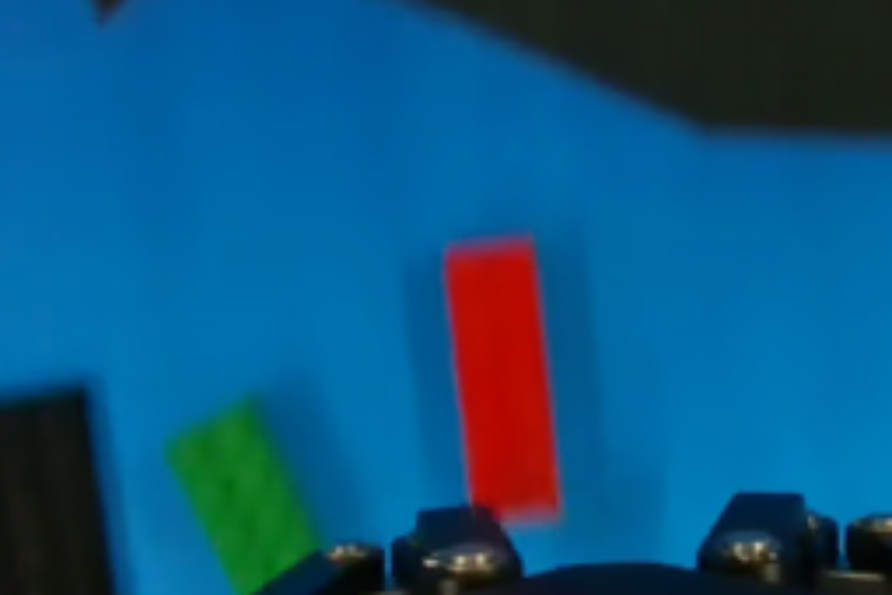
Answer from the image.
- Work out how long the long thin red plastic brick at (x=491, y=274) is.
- My estimate is 2.0 inches.
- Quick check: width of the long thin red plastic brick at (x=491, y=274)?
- My estimate is 0.6 inches.
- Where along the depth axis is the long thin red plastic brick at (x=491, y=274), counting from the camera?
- Its depth is about 11.2 inches.
